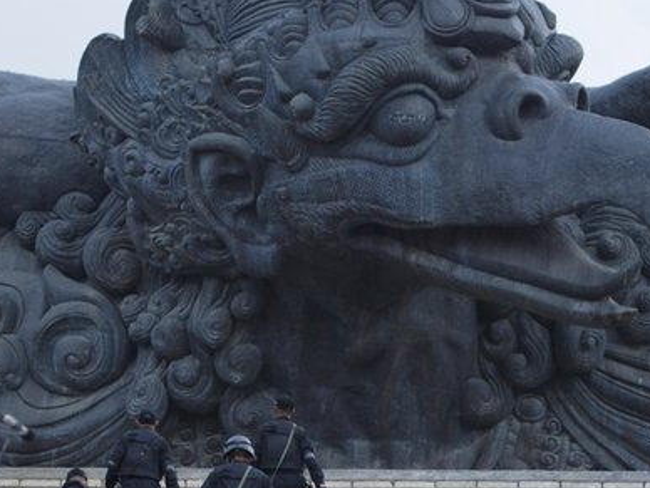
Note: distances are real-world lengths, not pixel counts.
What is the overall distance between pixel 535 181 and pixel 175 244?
345 cm

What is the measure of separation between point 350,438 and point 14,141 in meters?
4.19

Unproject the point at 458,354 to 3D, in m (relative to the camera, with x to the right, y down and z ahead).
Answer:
(1.15, 0.95, 27.66)

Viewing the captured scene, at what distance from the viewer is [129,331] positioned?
28.1m

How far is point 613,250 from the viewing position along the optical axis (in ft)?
85.6

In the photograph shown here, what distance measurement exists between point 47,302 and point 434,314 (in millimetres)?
3553

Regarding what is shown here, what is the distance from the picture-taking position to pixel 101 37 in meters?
28.3

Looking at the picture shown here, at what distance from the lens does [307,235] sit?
26.5 m

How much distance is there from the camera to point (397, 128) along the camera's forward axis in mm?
26026

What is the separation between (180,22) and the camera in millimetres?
27866

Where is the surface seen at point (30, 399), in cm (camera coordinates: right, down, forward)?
(-259, 137, 2821)

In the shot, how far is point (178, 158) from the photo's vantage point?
27.4 metres

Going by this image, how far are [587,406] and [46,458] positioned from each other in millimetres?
4768

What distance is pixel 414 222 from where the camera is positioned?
85.3ft

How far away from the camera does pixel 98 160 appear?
28.3m

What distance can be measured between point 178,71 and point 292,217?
198cm

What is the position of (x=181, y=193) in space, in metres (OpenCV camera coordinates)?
(-1.22, -0.43, 27.37)

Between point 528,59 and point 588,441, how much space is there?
3653mm
